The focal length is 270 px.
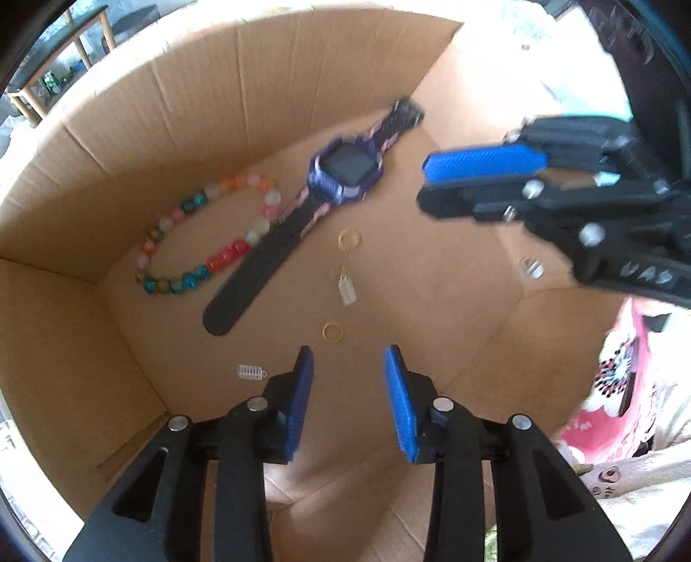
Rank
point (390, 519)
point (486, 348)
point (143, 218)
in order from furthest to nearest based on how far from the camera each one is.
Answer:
1. point (486, 348)
2. point (143, 218)
3. point (390, 519)

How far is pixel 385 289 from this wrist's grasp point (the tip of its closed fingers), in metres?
0.07

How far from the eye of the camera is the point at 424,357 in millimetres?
180

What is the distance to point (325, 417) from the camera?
0.16 meters

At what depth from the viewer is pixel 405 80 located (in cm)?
15.7

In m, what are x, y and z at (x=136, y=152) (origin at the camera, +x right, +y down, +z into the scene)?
(-0.097, -0.064, 0.082)

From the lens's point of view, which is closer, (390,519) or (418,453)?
(418,453)

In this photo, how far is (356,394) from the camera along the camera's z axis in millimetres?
168

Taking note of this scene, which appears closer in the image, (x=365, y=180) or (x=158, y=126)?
(x=158, y=126)

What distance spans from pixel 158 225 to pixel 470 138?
0.796 ft

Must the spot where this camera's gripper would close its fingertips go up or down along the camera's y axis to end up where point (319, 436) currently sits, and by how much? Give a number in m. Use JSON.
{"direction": "down", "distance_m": 0.063}

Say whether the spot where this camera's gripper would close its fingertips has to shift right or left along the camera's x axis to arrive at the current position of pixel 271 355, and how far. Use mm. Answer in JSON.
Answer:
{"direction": "left", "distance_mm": 47}

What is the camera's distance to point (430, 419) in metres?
0.07

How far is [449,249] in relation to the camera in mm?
194

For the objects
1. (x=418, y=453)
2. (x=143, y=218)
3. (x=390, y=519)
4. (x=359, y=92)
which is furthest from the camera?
(x=359, y=92)

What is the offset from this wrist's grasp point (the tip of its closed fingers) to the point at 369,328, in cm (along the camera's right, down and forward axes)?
(1.5, -1.0, 4.3)

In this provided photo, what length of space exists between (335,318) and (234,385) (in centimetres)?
8.0

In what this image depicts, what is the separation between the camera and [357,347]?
0.560ft

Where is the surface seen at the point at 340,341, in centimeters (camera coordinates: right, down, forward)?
(-0.4, 3.2, 16.9)

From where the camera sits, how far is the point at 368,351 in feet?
0.56

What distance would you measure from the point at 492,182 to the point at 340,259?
111 millimetres

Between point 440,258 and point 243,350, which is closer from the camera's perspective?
point 243,350

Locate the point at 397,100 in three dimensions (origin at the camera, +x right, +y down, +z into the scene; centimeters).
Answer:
(4.5, -16.6, 18.6)

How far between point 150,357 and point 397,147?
242mm

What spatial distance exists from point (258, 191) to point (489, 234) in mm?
189

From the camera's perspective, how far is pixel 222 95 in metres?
0.09

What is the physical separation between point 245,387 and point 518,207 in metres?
0.17
